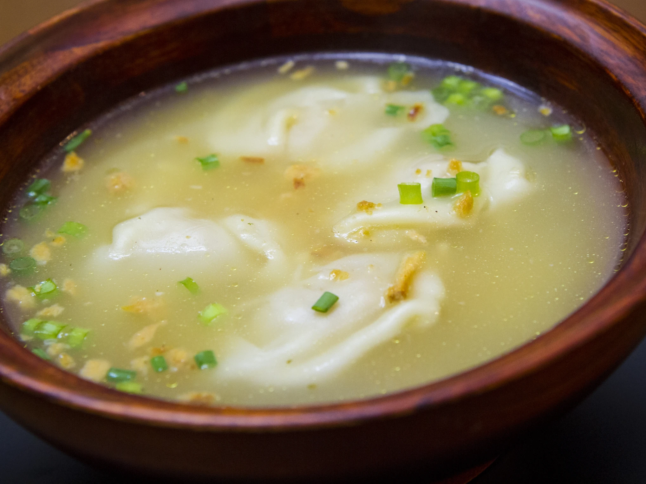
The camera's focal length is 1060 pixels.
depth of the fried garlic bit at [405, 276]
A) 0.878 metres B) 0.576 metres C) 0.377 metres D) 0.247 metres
D
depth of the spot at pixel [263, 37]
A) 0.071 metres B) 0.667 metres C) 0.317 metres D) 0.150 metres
C
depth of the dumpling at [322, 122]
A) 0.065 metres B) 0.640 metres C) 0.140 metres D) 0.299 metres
D
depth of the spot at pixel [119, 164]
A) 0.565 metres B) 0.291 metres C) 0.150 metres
B
